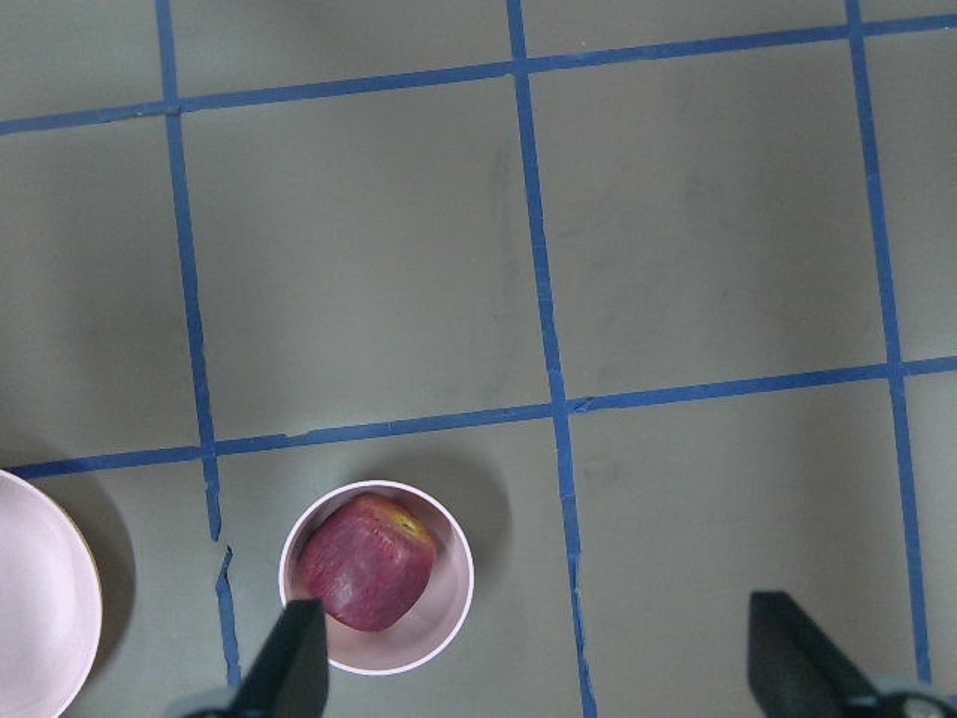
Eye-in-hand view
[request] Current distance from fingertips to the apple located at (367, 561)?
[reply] About 27.2 cm from the apple located at (367, 561).
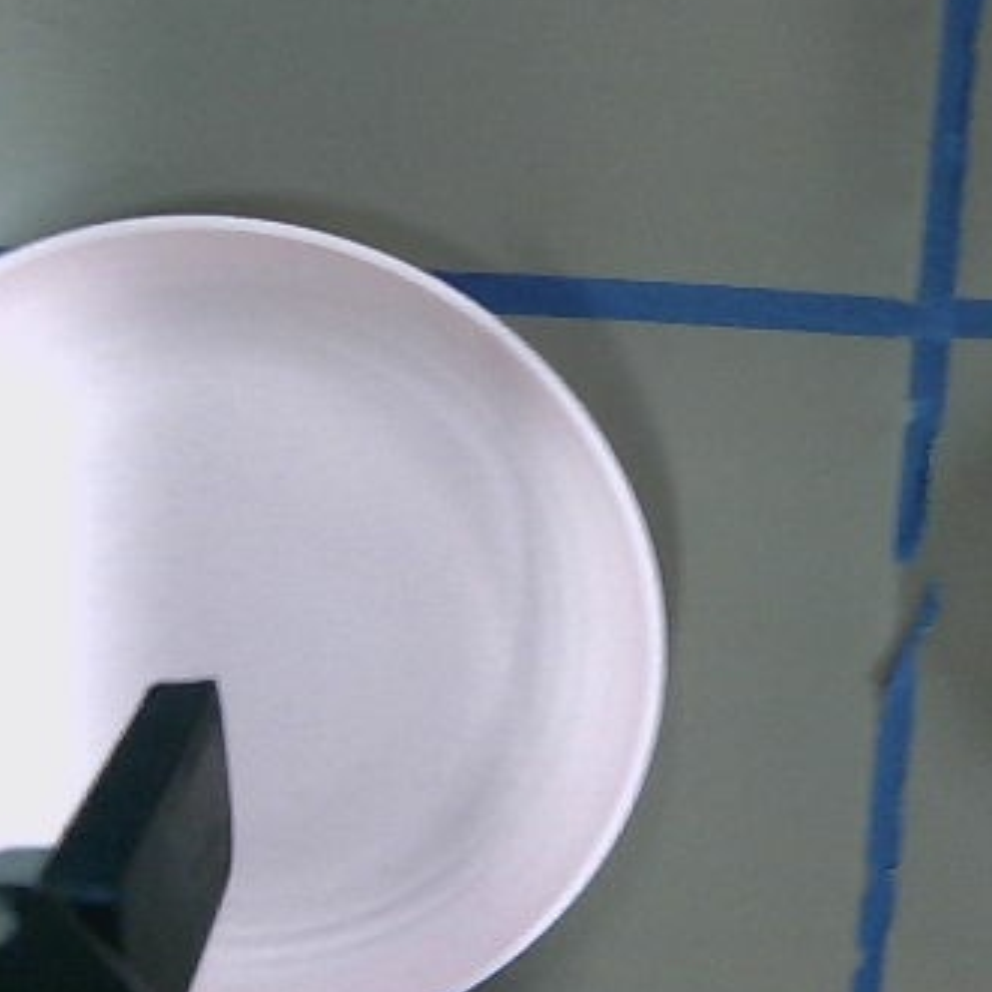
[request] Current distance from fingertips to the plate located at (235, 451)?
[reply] About 18.9 cm from the plate located at (235, 451).
